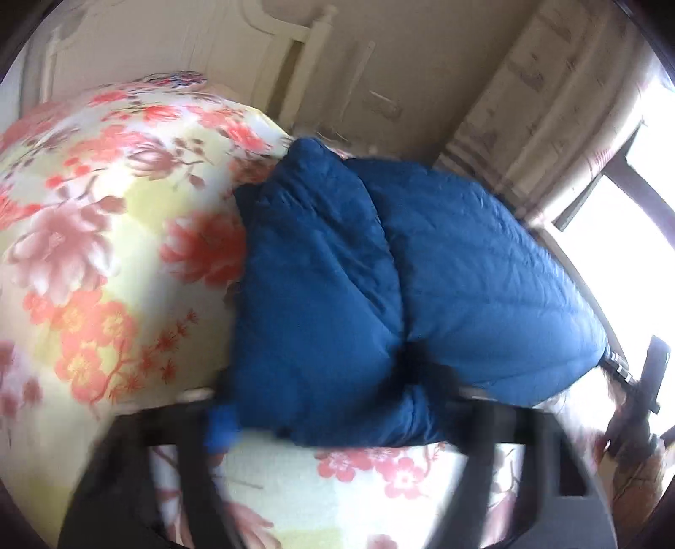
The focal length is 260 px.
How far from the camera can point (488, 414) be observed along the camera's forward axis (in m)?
0.065

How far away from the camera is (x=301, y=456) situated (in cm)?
10.9

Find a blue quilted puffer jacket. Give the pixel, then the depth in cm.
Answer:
(422, 270), 15.2 cm

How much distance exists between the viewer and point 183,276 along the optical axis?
5.96 inches

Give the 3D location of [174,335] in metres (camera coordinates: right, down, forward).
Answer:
(-0.094, 0.033, 0.127)

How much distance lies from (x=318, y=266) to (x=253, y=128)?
1.040ft

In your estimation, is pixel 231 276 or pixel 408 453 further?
pixel 231 276

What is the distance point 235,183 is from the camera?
9.50 inches

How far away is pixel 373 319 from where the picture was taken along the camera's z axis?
4.93 inches

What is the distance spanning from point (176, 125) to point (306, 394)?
292mm

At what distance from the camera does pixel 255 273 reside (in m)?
0.130

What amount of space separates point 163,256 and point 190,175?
0.095 metres

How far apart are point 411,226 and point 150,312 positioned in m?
0.179

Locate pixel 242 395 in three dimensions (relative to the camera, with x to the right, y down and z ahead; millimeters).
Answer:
(-38, 48, 94)

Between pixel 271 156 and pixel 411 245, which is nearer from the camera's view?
pixel 411 245

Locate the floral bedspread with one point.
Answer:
(96, 254)

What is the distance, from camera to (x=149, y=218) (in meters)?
0.146

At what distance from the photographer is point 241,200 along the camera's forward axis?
0.225m

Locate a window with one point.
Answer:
(624, 202)

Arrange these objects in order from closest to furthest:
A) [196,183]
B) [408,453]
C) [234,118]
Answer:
[408,453] < [196,183] < [234,118]
